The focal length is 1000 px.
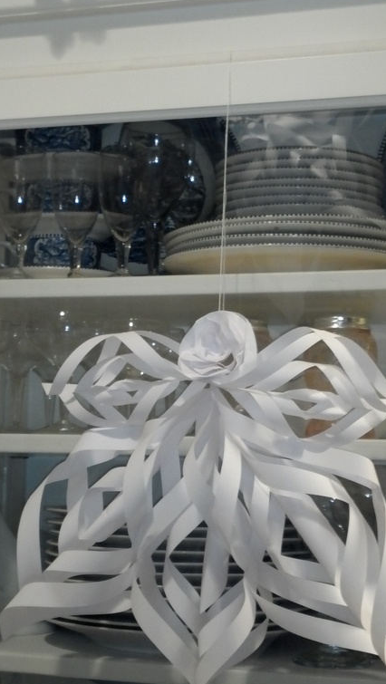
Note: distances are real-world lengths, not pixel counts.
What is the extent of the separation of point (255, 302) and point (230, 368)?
8 cm

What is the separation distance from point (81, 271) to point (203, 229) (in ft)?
0.45

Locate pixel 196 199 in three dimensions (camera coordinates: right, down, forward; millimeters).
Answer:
(3, -142, 1010)

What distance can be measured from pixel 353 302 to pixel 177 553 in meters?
0.29

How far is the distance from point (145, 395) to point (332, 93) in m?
0.34

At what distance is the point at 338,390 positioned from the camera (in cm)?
92

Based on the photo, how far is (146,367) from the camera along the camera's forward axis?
3.17 ft

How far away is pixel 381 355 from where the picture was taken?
0.95 meters

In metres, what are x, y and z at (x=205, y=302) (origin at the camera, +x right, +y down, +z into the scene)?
(0.01, -0.04, 0.99)

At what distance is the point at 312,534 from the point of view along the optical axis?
0.90m

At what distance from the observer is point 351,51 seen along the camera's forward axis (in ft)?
3.19

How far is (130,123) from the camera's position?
1.03m

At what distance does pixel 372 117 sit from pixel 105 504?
454 millimetres

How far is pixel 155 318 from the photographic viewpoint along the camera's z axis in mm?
1006

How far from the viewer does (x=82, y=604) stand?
93 cm

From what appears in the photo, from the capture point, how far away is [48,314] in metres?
1.03

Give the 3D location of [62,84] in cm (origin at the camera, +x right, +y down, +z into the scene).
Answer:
(-13, -26, 104)

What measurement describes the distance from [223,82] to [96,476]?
0.41 m
